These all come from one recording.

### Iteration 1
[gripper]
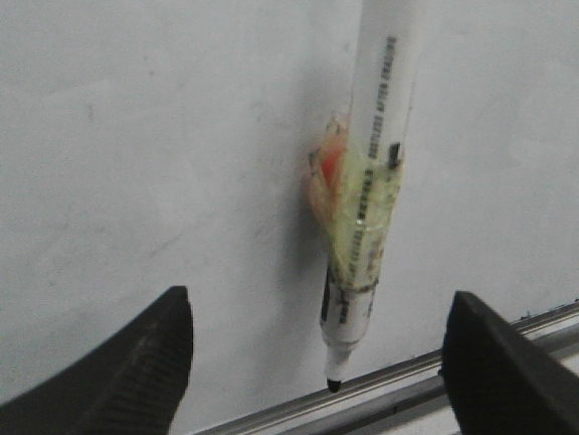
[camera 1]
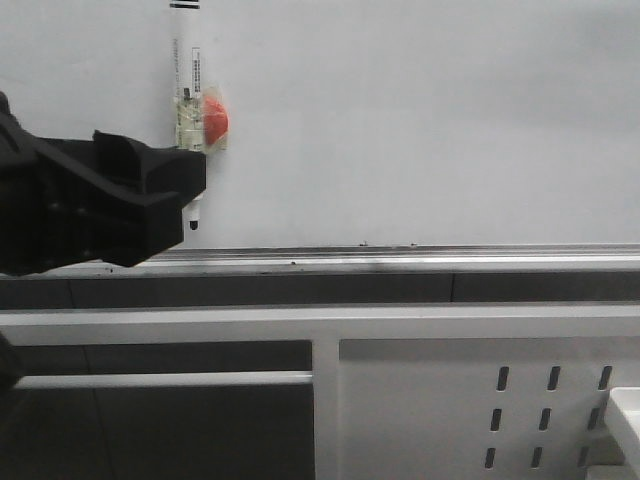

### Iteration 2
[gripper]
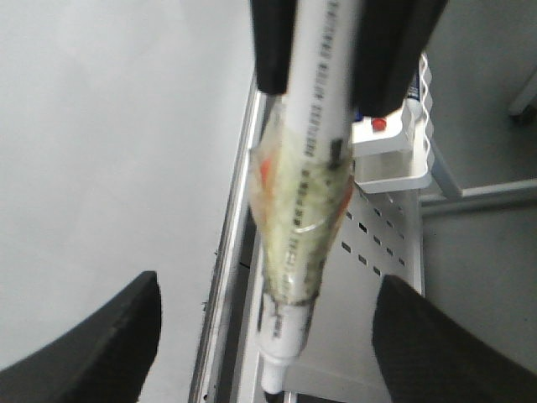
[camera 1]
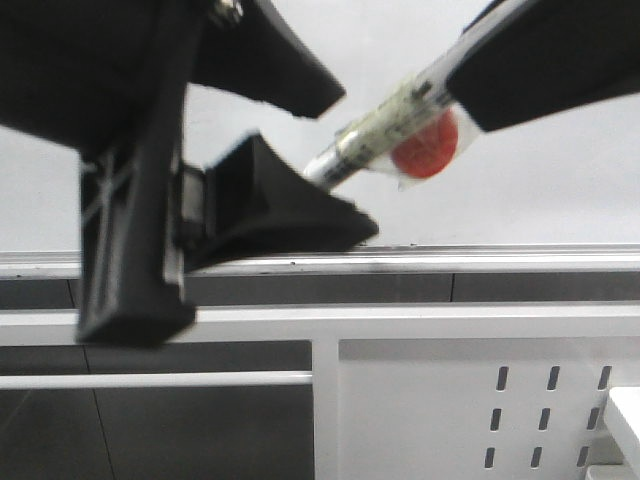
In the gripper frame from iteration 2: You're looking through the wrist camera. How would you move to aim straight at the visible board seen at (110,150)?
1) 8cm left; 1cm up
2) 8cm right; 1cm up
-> 1
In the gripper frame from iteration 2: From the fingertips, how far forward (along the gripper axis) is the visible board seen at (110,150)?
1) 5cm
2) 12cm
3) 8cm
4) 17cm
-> 2
